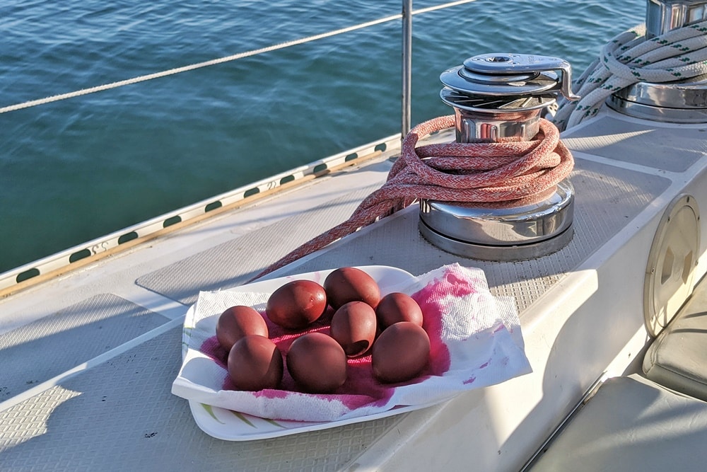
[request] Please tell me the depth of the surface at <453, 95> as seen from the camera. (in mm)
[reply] 1105
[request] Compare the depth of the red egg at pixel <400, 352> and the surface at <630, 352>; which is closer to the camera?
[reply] red egg at pixel <400, 352>
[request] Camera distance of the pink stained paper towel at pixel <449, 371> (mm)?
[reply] 894
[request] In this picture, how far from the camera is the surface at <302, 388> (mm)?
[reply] 877
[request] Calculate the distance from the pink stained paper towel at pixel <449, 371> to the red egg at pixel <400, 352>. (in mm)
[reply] 46
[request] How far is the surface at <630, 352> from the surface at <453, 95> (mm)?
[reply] 361
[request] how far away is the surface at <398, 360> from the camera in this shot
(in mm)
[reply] 881
